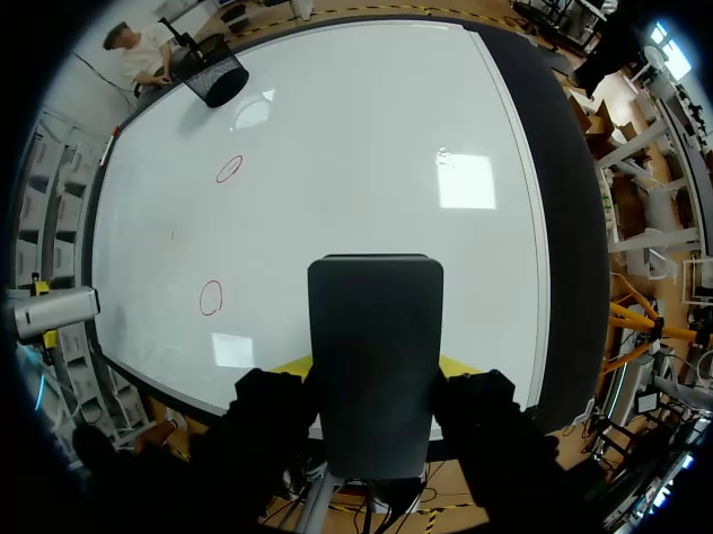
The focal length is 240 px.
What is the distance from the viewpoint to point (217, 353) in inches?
9.28

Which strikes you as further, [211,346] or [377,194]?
[211,346]

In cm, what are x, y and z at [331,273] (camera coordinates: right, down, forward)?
(-0.9, 0.2, 8.1)

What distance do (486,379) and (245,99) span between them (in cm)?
38.7

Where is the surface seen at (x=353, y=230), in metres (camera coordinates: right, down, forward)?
(-0.003, -0.034, 0.217)

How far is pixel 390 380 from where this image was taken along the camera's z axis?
81 millimetres

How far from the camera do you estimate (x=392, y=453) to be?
0.266ft

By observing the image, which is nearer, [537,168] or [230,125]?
[537,168]

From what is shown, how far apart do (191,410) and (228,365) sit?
142 millimetres

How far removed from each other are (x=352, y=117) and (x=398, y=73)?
94 mm

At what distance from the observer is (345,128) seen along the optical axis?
22.2 cm

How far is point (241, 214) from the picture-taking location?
0.770 feet

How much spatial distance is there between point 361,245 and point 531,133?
0.816 ft

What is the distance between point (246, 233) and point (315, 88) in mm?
196

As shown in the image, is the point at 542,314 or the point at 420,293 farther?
the point at 542,314

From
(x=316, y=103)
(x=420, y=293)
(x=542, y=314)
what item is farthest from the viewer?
(x=316, y=103)

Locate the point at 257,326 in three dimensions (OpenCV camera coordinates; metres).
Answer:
(-0.104, 0.061, 0.228)

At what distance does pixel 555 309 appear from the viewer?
18.5 cm

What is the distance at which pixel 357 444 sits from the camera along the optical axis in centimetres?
8.2

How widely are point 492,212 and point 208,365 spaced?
0.367 metres

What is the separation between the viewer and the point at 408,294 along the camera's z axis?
3.13 inches

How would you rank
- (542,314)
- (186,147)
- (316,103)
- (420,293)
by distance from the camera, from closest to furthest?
1. (420,293)
2. (542,314)
3. (316,103)
4. (186,147)

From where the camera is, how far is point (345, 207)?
0.218m
